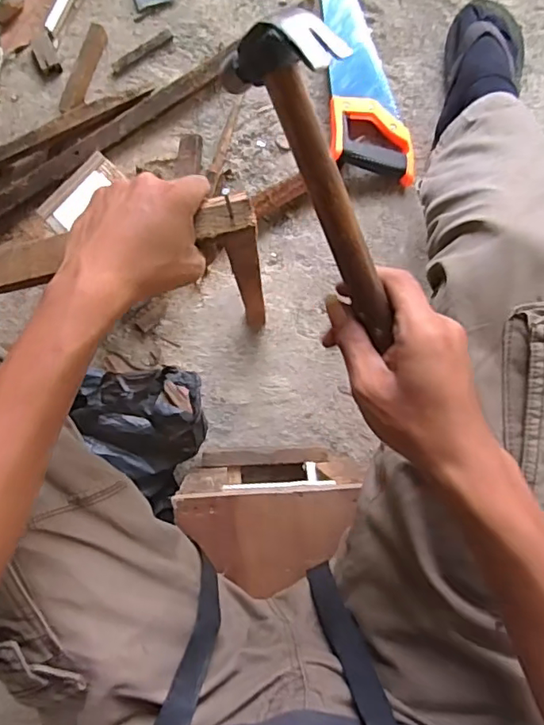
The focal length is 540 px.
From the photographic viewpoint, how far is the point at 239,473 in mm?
752

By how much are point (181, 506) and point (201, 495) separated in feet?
0.074

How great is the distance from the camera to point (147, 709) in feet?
1.347

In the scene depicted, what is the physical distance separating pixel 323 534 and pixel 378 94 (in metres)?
0.636

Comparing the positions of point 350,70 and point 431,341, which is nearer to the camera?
point 431,341

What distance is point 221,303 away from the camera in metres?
0.791

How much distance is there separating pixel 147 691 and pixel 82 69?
827mm

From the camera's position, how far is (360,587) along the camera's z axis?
0.469m

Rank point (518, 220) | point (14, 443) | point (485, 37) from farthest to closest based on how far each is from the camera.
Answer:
1. point (485, 37)
2. point (518, 220)
3. point (14, 443)

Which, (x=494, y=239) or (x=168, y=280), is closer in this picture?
(x=168, y=280)

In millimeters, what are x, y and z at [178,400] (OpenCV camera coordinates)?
(-137, 53, 763)

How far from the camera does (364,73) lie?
804mm

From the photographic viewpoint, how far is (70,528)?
0.415 metres

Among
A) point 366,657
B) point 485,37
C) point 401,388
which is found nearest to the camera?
point 401,388

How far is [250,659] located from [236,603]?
5.7 centimetres

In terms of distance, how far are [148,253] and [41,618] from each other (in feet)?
0.892

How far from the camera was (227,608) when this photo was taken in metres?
0.493

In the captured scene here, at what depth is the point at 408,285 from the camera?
1.103 ft

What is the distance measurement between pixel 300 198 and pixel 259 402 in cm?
31.2

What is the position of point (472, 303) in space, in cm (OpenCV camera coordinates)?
(14.1, -4.5, 40.6)

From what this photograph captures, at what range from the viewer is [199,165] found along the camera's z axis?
787mm

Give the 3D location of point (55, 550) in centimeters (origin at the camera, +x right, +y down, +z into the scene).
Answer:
(-16.5, 14.1, 40.1)
